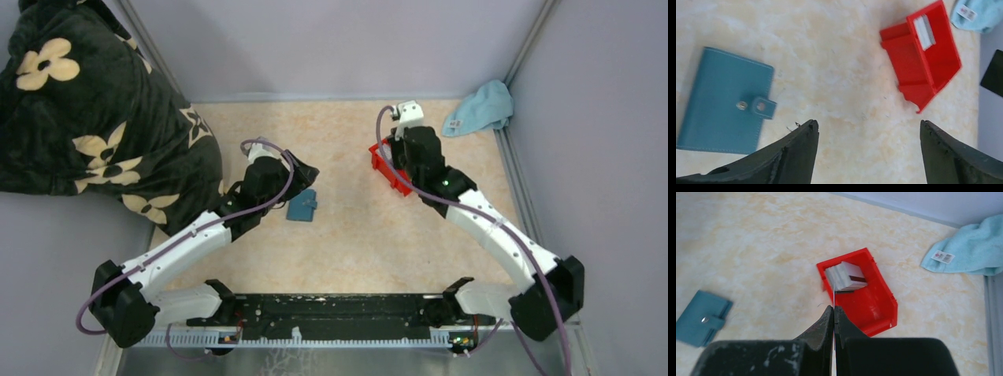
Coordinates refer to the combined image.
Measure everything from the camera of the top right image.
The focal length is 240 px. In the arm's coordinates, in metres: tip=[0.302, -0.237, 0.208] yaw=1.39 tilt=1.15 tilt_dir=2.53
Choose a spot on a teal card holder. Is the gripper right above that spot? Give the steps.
Teal card holder: pixel (723, 101)
Where the gripper would land: (764, 123)
Offset right in the picture ≈ -0.049 m
Offset up in the picture ≈ 0.024 m
Picture right, in the arm's axes = (cos(yaw), sin(yaw)) = (cos(1.39), sin(1.39)) = (0.180, 0.984)
Picture up, in the arm's axes = (-sin(yaw), cos(yaw)) = (-0.984, 0.180)
Move = offset right × picture right + offset up × picture up = -0.049 × (0.180, 0.984) + 0.024 × (-0.984, 0.180) = (-0.032, -0.044) m
Target = tip + move = (0.302, -0.237) + (-0.032, -0.044) = (0.270, -0.281) m
Distance to move = √((-0.032)² + (-0.044)²) = 0.054 m
Lined up (within 0.02 m)? 0.054 ≥ 0.02, so no
